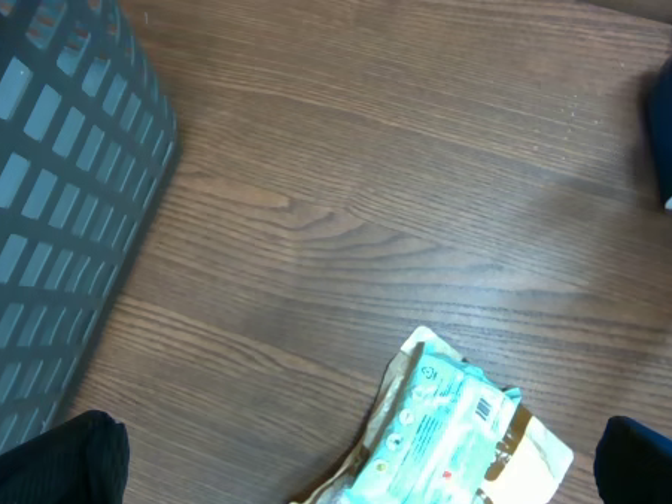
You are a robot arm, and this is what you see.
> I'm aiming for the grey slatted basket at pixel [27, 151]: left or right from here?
left
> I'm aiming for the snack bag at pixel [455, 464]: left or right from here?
right
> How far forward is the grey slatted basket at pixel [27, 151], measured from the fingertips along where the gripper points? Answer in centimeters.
16.3
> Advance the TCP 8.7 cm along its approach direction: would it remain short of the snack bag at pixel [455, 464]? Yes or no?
Yes.
